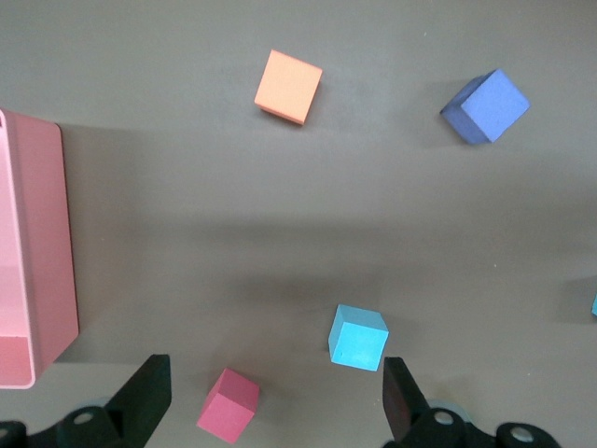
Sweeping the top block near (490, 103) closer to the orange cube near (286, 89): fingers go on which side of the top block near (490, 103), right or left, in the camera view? Right
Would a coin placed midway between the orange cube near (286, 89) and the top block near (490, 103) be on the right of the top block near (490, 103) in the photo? No
